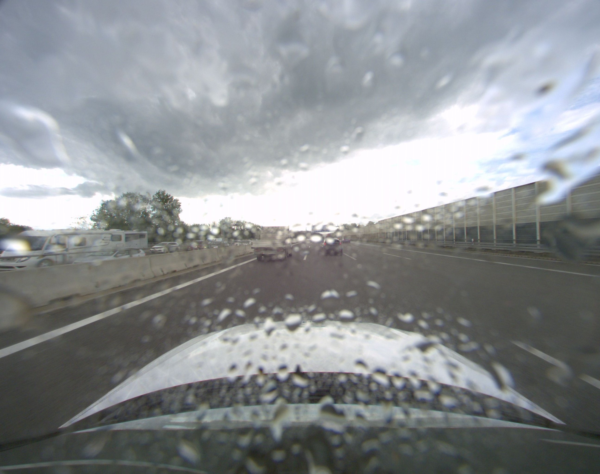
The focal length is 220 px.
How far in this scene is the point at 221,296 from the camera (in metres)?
5.92

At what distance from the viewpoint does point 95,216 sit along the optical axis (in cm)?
6962

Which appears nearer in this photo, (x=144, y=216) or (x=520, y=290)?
(x=520, y=290)

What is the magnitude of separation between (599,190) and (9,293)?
83.0ft

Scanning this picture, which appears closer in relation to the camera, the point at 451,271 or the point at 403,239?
the point at 451,271

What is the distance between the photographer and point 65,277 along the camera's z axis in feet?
18.0

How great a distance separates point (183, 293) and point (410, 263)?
11405mm

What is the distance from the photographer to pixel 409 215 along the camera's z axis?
1572 inches

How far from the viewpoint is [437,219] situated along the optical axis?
30.8 meters

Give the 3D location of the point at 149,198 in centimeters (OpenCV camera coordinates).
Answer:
(-5390, -1284, 7814)

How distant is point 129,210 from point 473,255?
90.3m

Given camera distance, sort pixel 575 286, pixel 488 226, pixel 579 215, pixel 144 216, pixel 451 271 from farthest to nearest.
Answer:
1. pixel 144 216
2. pixel 488 226
3. pixel 579 215
4. pixel 451 271
5. pixel 575 286

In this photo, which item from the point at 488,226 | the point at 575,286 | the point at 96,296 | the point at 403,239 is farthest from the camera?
the point at 403,239

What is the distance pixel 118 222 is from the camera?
228 feet

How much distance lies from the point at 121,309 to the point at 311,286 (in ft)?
15.5

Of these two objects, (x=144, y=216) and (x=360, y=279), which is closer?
(x=360, y=279)

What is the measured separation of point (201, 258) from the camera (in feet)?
40.1

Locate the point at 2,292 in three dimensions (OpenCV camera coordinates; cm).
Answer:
(-588, 109, 438)

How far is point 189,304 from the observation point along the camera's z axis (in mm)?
5219

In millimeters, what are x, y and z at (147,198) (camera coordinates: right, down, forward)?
(-53631, -12661, 76658)

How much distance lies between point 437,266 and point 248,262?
34.8 feet

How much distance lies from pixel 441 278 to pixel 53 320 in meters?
10.6

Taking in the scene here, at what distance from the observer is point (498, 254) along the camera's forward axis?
18.0 m
